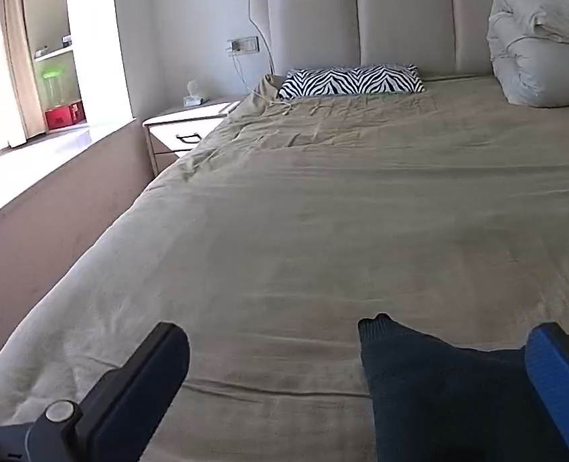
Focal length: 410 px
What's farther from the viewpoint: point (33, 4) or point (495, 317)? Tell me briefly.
Point (33, 4), by depth.
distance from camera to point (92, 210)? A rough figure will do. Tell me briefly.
167 centimetres, roughly.
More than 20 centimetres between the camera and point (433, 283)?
yes
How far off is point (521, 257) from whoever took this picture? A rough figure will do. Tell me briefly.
Depth: 53 centimetres.
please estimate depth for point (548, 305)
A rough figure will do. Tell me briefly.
I'd say 43 centimetres.
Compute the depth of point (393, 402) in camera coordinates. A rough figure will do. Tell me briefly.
Maybe 37 centimetres.
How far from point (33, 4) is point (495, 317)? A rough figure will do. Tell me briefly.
Estimated: 272 centimetres.
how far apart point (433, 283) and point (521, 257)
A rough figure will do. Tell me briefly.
Close to 15 centimetres.
